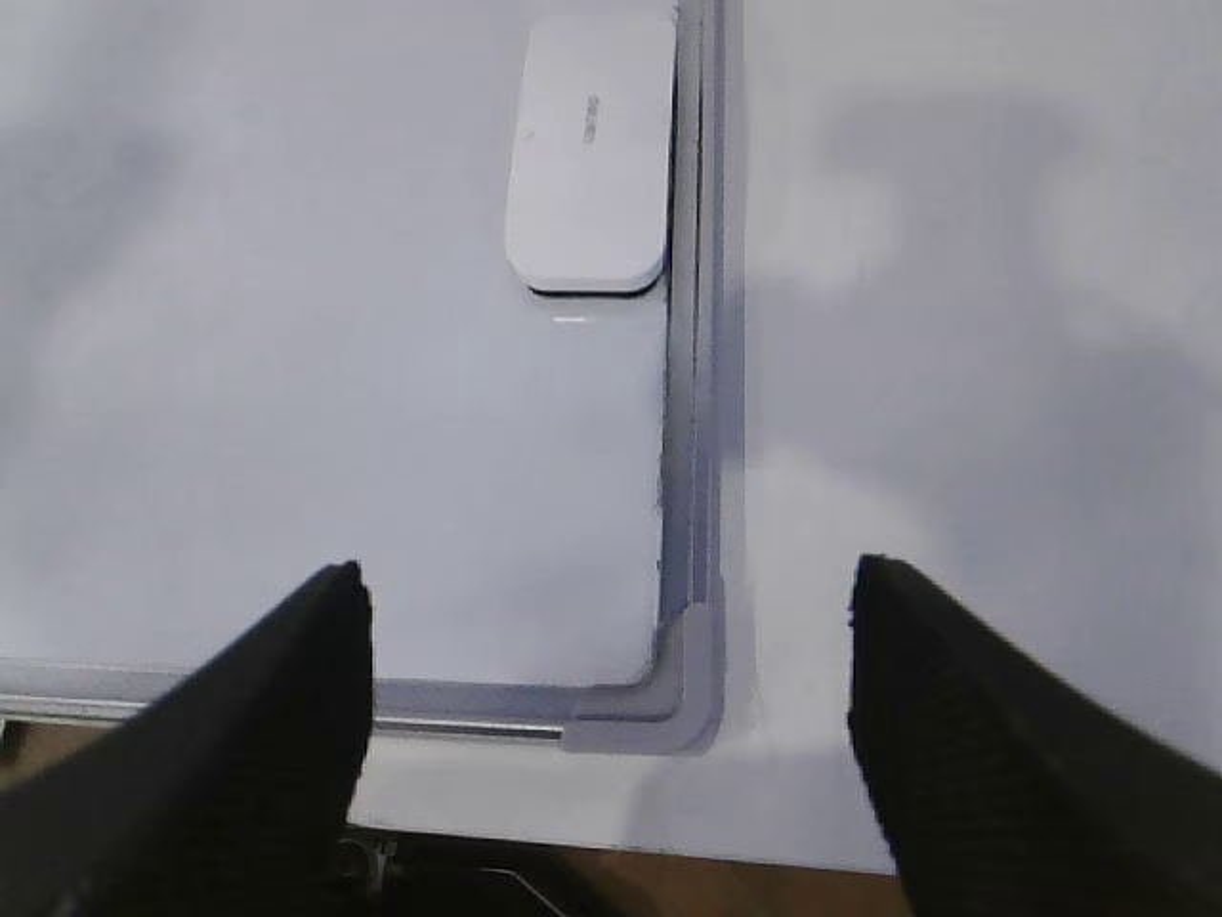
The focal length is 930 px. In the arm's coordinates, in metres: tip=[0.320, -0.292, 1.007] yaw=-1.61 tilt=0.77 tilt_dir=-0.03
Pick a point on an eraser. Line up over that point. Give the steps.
Eraser: at (594, 151)
Going straight down, the gripper lands at: (607, 703)
Error right in the image ≈ -0.002 m
Error up in the image ≈ 0.208 m
Image right, in the arm's axes = (cos(yaw), sin(yaw)) = (cos(-1.61), sin(-1.61)) = (-0.039, -0.999)
Image up, in the arm's axes = (-sin(yaw), cos(yaw)) = (0.999, -0.039)
Move = error right × image right + error up × image up = -0.002 × (-0.039, -0.999) + 0.208 × (0.999, -0.039) = (0.208, -0.006) m
New position = tip + move = (0.320, -0.292) + (0.208, -0.006) = (0.528, -0.298) m
Length of the move = √(0.208² + (-0.006)²) = 0.208 m
Lined up before moving (within 0.02 m)? 0.208 ≥ 0.02, so no
